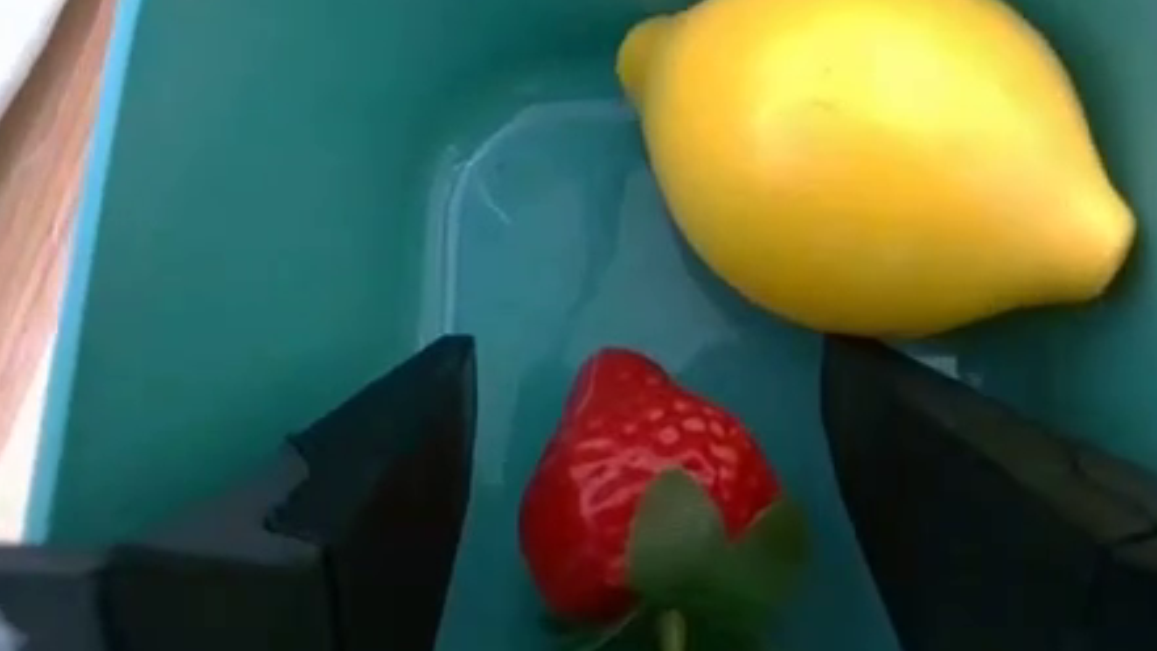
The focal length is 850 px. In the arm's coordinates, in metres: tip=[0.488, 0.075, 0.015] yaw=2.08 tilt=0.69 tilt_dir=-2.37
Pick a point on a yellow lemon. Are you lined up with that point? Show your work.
Yellow lemon: at (874, 140)
Spot straight below the gripper: (648, 367)
Error right in the image ≈ 0.026 m
Error up in the image ≈ 0.018 m
Image right, in the arm's axes = (cos(yaw), sin(yaw)) = (cos(2.08), sin(2.08)) = (-0.487, 0.873)
Image up, in the arm's axes = (-sin(yaw), cos(yaw)) = (-0.873, -0.487)
Move = error right · image right + error up · image up = 0.026 · (-0.487, 0.873) + 0.018 · (-0.873, -0.487) = (-0.028, 0.014) m
New position = tip + move = (0.488, 0.075) + (-0.028, 0.014) = (0.460, 0.089) m
Length of the move = √((-0.028)² + 0.014²) = 0.031 m
Lined up (within 0.02 m)? 0.031 ≥ 0.02, so no
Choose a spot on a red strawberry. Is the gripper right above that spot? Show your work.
Red strawberry: at (625, 481)
Spot straight below the gripper: (648, 367)
Error right in the image ≈ -0.001 m
Error up in the image ≈ -0.014 m
Image right, in the arm's axes = (cos(yaw), sin(yaw)) = (cos(2.08), sin(2.08)) = (-0.487, 0.873)
Image up, in the arm's axes = (-sin(yaw), cos(yaw)) = (-0.873, -0.487)
Move = error right · image right + error up · image up = -0.001 · (-0.487, 0.873) + (-0.014) · (-0.873, -0.487) = (0.013, 0.006) m
New position = tip + move = (0.488, 0.075) + (0.013, 0.006) = (0.501, 0.081) m
Length of the move = √(0.013² + 0.006²) = 0.014 m
Lined up (within 0.02 m)? 0.014 < 0.02, so yes
